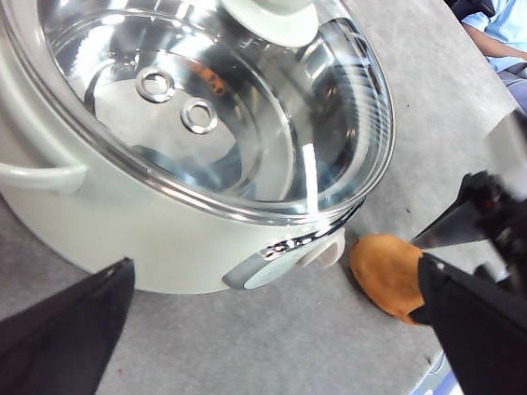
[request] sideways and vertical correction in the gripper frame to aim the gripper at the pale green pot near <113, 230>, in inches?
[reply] In the gripper's own frame, pointing the fingers straight at the pale green pot near <113, 230> calls for a shift of 3.2 inches left and 0.9 inches down.
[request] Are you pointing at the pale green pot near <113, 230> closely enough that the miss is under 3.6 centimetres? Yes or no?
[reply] no
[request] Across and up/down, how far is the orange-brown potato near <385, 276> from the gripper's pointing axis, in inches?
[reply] It's 3.7 inches right and 5.2 inches down in the gripper's frame.
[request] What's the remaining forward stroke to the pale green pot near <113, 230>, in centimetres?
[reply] Roughly 8.3 centimetres.
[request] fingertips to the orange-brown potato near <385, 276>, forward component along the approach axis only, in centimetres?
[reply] Still 21.1 centimetres.
